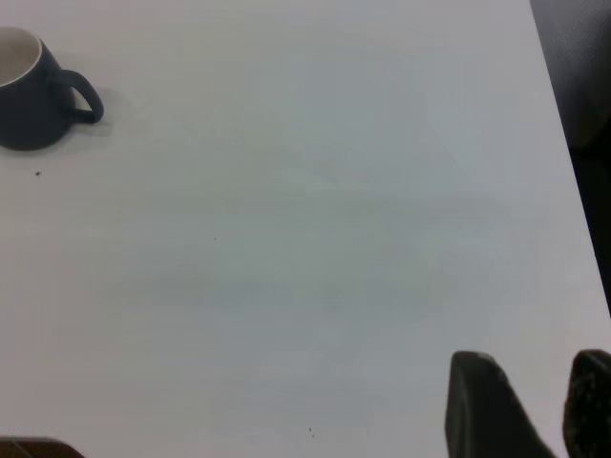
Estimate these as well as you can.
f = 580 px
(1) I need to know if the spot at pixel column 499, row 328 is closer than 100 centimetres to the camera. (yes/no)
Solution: yes
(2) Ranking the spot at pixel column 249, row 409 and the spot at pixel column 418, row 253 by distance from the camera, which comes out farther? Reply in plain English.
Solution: The spot at pixel column 418, row 253 is the farther one.
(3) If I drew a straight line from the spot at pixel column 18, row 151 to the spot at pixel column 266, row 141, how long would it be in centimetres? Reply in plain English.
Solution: Just about 24.4 centimetres.
